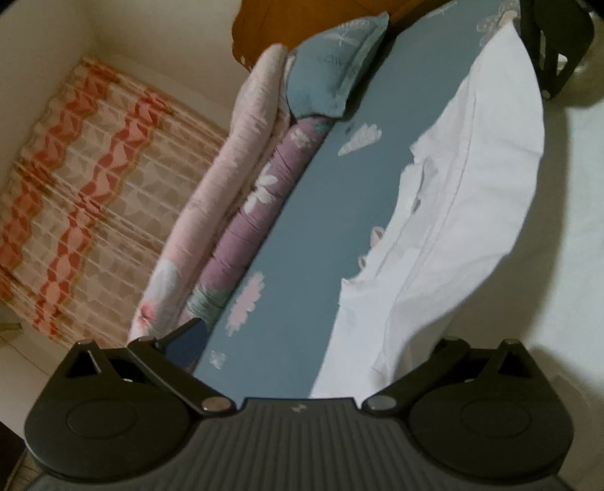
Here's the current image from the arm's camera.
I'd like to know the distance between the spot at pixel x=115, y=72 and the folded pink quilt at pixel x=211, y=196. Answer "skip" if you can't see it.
2357mm.
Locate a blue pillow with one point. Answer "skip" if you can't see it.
x=332, y=72
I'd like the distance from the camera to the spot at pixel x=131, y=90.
1823mm.
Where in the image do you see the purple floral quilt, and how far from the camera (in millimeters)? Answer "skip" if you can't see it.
x=257, y=212, 693mm
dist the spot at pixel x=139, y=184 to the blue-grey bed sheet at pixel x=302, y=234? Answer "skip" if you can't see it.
2085mm.
